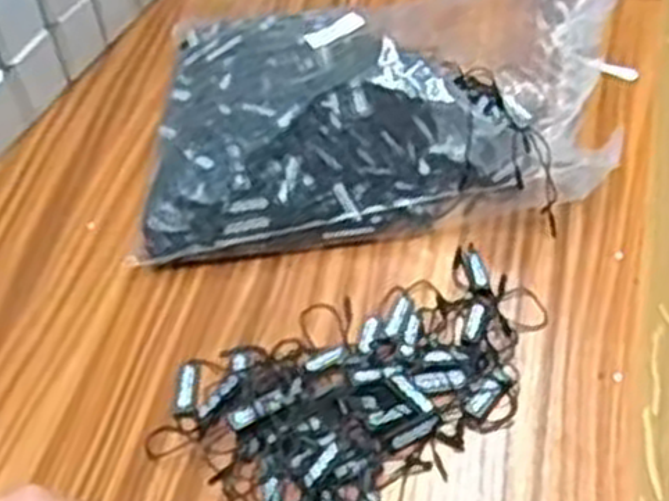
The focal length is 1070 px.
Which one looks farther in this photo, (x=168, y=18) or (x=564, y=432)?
(x=168, y=18)

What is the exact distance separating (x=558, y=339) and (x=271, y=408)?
141 mm

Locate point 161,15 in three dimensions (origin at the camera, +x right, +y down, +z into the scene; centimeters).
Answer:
(-11.2, -15.5, 72.2)

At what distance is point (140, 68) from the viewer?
68.6cm

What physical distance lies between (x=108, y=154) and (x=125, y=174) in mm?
21

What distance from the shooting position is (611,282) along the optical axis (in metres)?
0.54

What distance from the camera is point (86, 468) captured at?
49.8 centimetres

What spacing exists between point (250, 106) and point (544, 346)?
0.20m

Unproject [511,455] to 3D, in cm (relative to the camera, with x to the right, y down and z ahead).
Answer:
(8.0, 9.2, 48.0)

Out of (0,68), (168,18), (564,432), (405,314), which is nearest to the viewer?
(564,432)

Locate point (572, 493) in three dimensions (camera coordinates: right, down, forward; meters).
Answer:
(0.104, 0.106, 0.463)

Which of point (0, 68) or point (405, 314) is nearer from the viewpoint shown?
point (405, 314)

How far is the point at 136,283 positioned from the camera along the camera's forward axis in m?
0.57

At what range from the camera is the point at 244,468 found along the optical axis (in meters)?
0.48

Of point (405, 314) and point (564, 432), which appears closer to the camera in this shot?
point (564, 432)

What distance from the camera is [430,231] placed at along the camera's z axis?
573mm

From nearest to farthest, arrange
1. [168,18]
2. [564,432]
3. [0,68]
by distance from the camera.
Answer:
[564,432], [0,68], [168,18]

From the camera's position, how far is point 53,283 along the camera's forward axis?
58.1cm

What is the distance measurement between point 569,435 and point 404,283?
0.12 meters

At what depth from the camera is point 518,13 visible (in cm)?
65.2

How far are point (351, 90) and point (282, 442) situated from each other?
8.03 inches

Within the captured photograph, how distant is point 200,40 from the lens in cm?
63.4

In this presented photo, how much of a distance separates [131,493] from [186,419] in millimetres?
41
